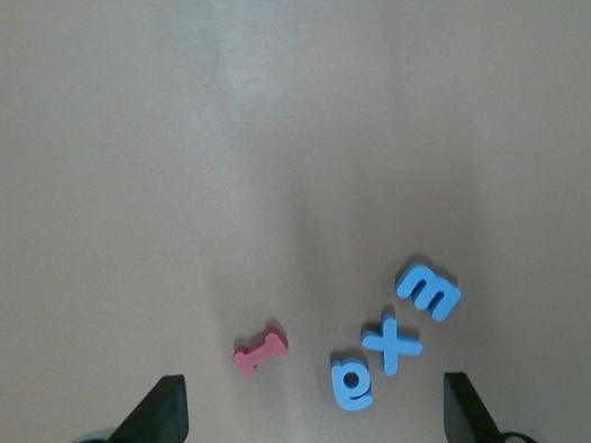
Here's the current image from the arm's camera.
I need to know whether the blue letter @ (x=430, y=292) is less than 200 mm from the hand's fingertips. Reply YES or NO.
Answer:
YES.
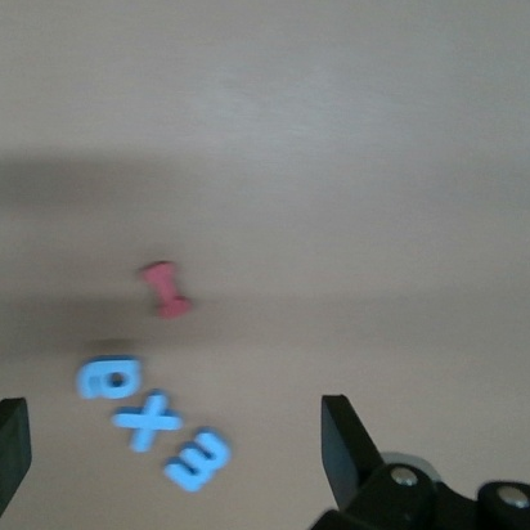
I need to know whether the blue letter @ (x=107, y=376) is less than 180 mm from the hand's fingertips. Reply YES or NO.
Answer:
YES.
